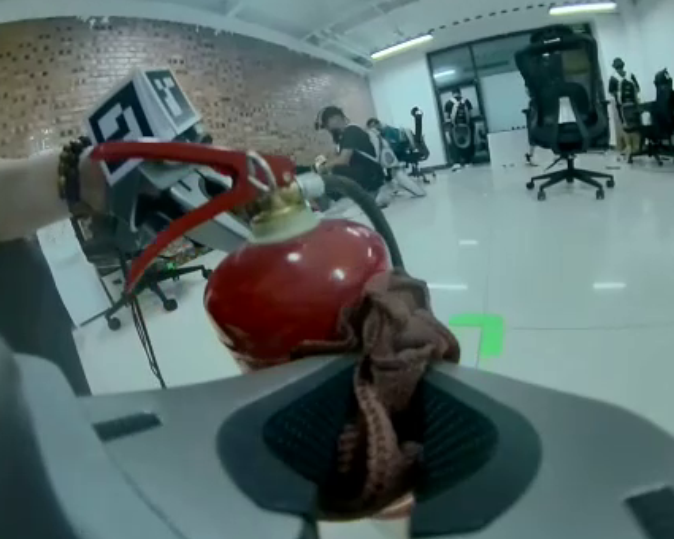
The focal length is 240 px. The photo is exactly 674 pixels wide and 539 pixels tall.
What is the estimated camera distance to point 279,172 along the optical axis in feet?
0.447

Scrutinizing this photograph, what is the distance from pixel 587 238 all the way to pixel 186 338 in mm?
1653

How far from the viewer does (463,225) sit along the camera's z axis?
1176mm

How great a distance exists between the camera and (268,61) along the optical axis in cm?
249.2

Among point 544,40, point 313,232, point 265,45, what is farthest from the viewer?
point 265,45

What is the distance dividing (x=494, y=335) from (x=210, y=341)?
0.902 m

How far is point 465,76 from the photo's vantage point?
343.7 centimetres

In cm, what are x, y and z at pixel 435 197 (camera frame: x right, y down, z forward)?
(91.9, -67.0, 204.8)

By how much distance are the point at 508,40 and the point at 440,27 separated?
1479 millimetres

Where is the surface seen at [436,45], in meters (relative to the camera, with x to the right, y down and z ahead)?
(1.914, -4.657, 3.350)

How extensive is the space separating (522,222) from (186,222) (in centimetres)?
135.2

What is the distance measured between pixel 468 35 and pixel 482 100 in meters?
1.460

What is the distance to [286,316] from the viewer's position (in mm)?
122

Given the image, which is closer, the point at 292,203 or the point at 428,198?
the point at 292,203

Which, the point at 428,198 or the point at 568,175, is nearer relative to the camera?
the point at 568,175

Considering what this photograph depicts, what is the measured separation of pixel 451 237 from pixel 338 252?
1.121 meters

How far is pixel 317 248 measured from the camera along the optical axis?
0.135 m

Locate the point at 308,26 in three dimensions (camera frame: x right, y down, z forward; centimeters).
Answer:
(-62.5, -358.7, 253.7)

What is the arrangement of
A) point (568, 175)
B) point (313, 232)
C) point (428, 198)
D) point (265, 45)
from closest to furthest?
point (313, 232), point (568, 175), point (428, 198), point (265, 45)

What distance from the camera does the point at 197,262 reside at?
6.857 ft

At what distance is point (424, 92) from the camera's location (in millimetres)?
3898

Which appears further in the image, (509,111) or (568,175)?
(509,111)

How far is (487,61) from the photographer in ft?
10.008
